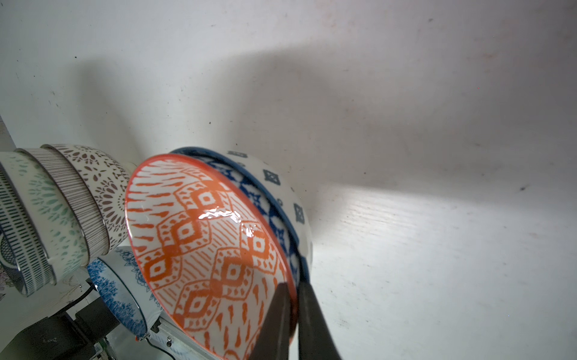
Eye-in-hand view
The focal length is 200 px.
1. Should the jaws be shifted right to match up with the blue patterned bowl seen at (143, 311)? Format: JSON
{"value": false}
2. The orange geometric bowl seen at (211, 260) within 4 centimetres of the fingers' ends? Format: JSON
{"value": false}
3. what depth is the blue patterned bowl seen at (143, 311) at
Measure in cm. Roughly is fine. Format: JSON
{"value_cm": 23}
